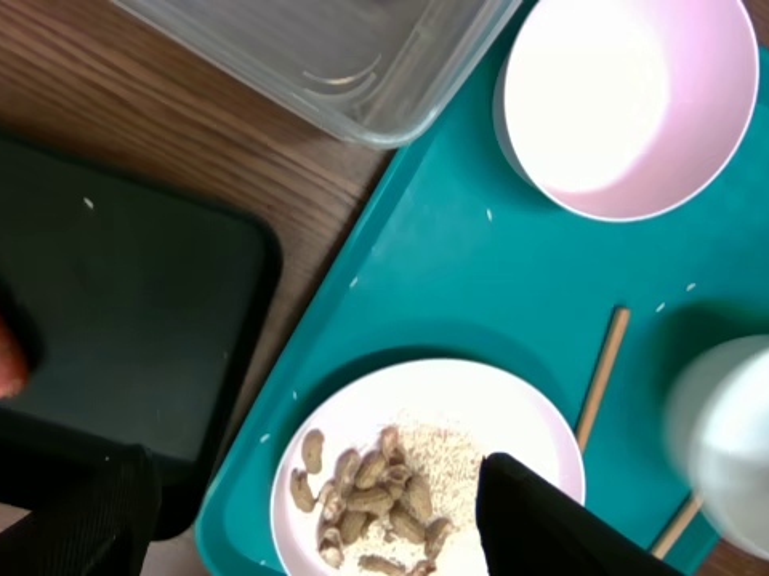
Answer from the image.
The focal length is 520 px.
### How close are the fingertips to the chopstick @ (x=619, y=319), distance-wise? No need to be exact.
27 cm.

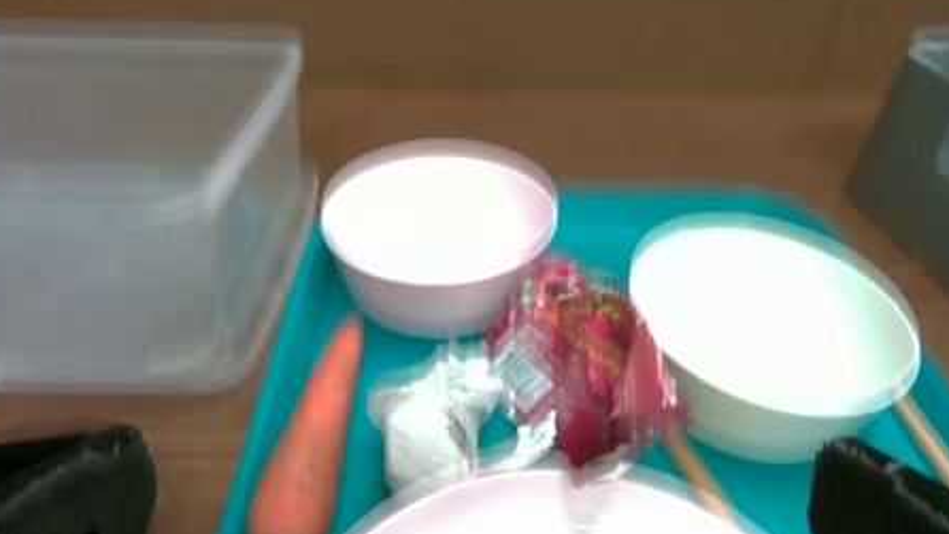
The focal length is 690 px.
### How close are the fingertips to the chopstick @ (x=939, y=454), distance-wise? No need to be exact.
28 cm.

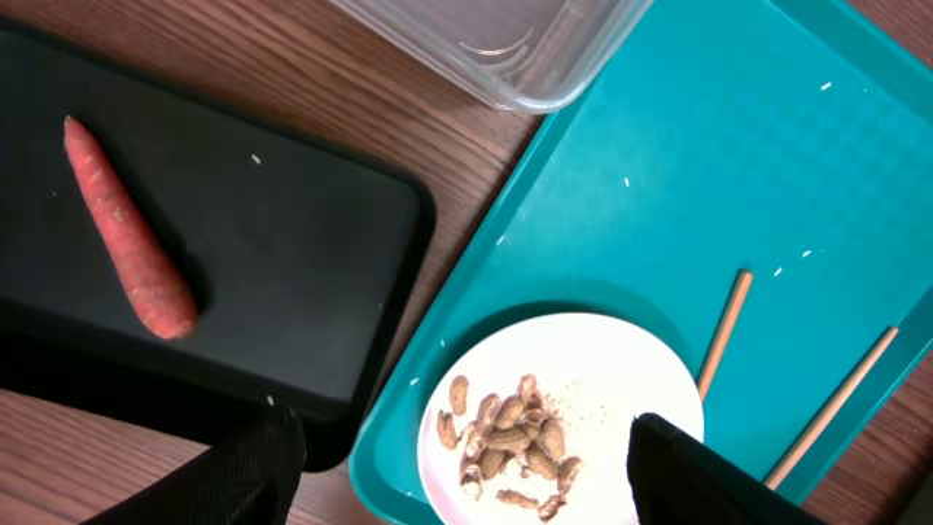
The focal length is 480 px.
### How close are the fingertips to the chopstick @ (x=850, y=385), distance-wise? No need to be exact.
36 cm.

